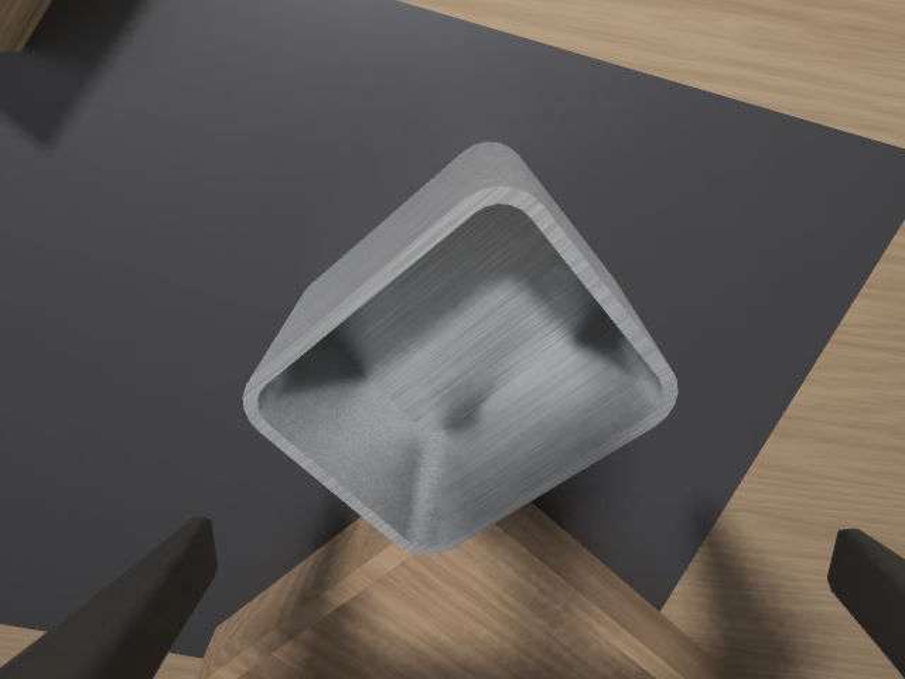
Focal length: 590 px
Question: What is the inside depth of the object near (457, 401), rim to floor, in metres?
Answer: 0.047 m

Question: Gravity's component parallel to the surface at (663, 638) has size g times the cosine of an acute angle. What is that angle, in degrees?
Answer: 0 deg

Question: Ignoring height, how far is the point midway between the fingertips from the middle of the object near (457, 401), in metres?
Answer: 0.016 m

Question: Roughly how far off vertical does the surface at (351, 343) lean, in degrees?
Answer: 90 deg

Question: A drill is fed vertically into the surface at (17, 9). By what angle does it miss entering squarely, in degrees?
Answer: 90 deg

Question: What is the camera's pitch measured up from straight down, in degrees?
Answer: 27 deg

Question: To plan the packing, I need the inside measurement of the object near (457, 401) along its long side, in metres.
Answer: 0.072 m

